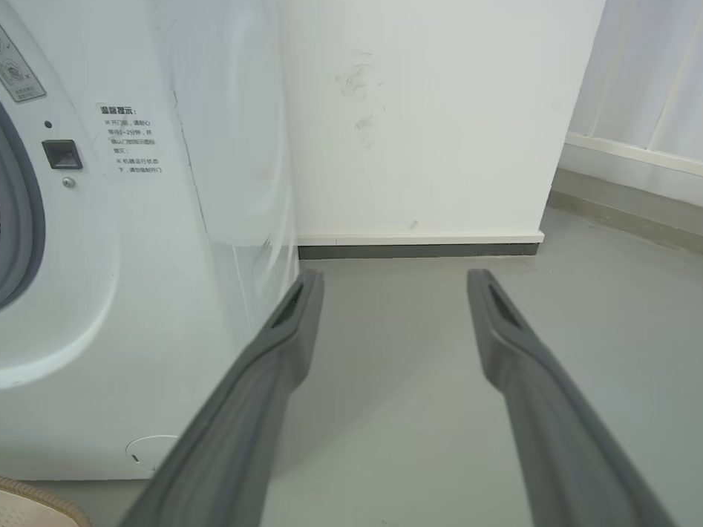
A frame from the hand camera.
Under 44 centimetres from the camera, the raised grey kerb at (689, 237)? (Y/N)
N.
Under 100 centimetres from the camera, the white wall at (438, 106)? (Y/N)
Y.
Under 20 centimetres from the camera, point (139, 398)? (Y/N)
N.
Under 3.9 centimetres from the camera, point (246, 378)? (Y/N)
N.
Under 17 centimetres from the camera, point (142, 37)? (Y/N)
N.
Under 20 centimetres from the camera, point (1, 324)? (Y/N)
N.
